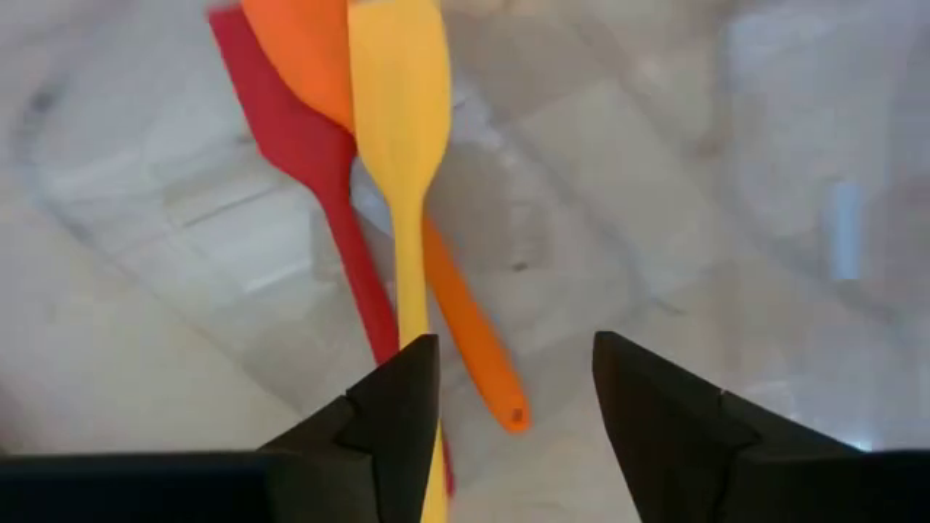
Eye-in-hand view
Robot, is the orange spatula @ <465, 334> under 4 centimeters from your finger tips?

No.

how far to strafe and how far to raise or lower to aim at the yellow spatula @ <397, 138>
Answer in cm. Reply in plain English.

3.3 centimeters to the left and 4.3 centimeters up should do it.

How much do the fingers need to go left or right to get in line with the red spatula @ <313, 160>? Answer in cm. Reply in plain English.

Maybe 6.7 centimeters to the left.

Give the up/down error between the gripper's forward axis and the red spatula @ <313, 160>, measured in the wrist camera view. Answer in cm. Reply in plain English.

The red spatula @ <313, 160> is 3.3 centimeters up.

